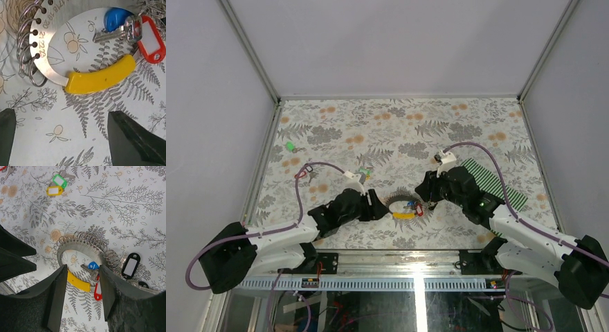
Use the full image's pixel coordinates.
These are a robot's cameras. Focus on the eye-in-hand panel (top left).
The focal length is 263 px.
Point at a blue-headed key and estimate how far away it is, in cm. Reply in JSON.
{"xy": [117, 20], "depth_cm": 22.6}
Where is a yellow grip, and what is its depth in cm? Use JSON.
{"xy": [99, 75], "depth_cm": 21.9}
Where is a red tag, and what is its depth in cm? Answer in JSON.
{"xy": [150, 40], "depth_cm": 24.3}
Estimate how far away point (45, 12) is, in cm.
17.9
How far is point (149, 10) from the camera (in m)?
0.244
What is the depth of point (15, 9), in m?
0.176
